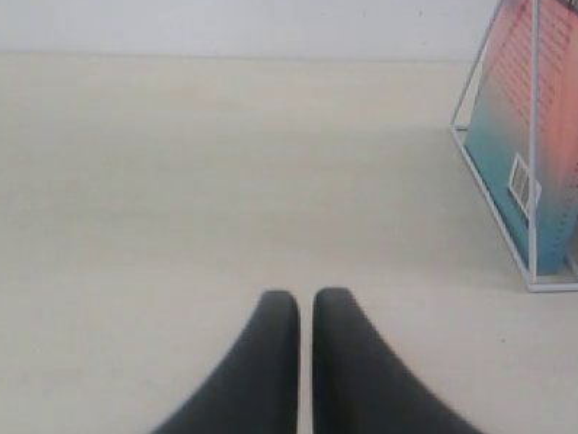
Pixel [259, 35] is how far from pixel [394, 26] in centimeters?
12.8cm
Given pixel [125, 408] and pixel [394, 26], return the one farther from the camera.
Pixel [394, 26]
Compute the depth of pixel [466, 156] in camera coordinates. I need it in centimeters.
54.0cm
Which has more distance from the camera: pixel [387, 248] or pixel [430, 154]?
Pixel [430, 154]
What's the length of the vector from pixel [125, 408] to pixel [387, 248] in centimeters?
18.5cm
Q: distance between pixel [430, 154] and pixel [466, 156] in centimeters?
2.7cm
